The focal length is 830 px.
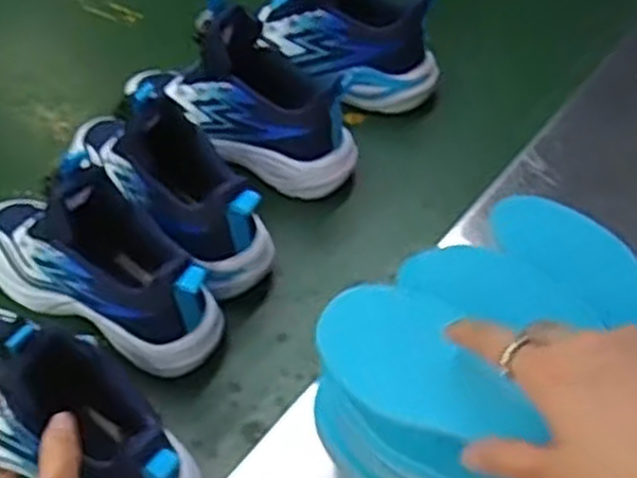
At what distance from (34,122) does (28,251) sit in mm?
498

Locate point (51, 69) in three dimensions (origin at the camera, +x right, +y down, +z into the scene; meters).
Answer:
(-0.347, -0.221, 1.051)

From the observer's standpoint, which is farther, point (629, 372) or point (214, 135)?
point (214, 135)

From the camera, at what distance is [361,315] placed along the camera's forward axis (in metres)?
0.481

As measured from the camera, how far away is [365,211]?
0.714 m

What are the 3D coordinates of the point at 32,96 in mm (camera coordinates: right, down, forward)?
(-369, -184, 1041)

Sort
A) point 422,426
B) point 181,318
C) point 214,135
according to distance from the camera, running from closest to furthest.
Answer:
point 422,426
point 181,318
point 214,135

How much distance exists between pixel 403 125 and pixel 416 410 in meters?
0.396

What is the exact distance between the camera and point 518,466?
382 millimetres

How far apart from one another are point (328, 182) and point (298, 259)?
0.072 meters

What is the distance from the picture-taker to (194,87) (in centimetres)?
70.4

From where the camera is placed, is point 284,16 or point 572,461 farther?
point 284,16

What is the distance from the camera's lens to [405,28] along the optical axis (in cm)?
74.4

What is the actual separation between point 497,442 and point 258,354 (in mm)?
249

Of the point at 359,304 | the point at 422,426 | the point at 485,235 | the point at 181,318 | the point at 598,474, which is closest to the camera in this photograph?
the point at 598,474

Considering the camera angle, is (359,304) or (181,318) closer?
(359,304)

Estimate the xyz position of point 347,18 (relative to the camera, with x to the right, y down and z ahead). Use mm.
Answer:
(24, -193, 735)

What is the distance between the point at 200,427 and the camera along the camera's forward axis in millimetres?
563

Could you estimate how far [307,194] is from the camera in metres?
0.706

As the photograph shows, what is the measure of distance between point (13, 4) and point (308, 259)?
0.592 metres

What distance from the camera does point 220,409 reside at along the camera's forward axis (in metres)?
0.572

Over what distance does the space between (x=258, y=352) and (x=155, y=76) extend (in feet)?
0.932

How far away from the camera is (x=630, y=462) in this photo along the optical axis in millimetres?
340
